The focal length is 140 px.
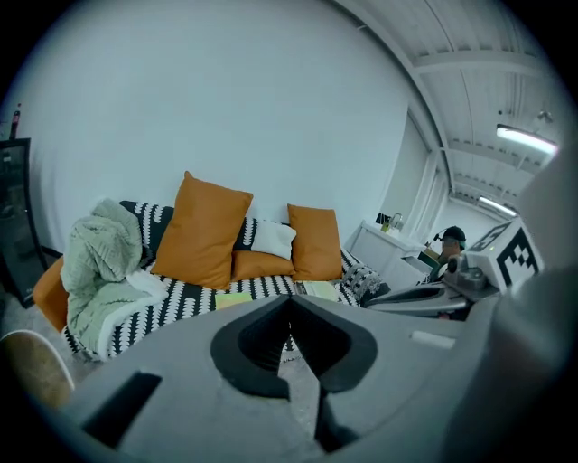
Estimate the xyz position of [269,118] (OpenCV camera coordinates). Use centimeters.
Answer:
(-10.6, -63.1, 63.4)

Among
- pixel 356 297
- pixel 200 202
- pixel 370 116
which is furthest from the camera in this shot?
pixel 370 116

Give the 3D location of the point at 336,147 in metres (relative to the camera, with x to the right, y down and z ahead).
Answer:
(0.344, -0.590, 0.857)

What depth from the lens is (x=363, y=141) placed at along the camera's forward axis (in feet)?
3.001

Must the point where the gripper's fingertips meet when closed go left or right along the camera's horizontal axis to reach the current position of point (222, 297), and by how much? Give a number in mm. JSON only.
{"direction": "left", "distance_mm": 290}

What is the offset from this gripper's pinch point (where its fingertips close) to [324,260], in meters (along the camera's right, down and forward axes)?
(0.221, 0.141, 0.721)

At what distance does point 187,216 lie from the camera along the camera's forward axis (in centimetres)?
50.9

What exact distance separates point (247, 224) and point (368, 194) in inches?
43.72

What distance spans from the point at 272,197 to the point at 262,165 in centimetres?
20.1

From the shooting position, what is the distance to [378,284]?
0.697 m

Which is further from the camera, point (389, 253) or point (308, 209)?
point (389, 253)

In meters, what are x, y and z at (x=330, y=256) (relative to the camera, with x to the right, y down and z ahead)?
(0.272, 0.172, 0.856)

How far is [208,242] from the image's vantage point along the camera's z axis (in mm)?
535

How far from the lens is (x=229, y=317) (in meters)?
0.069

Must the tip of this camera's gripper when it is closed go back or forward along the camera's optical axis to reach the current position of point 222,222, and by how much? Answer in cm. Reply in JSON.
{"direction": "forward", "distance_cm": 47.1}

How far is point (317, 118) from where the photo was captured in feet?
2.377

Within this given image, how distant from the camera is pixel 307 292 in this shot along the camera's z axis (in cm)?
67.9

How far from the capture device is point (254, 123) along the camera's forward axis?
24.40 inches

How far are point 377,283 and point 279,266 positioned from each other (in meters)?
0.606

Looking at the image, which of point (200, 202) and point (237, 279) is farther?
point (237, 279)

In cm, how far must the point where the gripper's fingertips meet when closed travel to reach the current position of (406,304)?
10.4

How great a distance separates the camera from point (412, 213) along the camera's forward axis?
2.083 meters

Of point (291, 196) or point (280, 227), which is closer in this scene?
point (280, 227)

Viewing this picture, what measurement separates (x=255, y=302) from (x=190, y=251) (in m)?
0.572

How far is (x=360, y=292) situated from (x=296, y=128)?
1089 mm

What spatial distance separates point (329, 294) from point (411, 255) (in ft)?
3.781

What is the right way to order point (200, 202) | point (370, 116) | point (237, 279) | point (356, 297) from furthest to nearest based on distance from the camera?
point (370, 116)
point (356, 297)
point (237, 279)
point (200, 202)
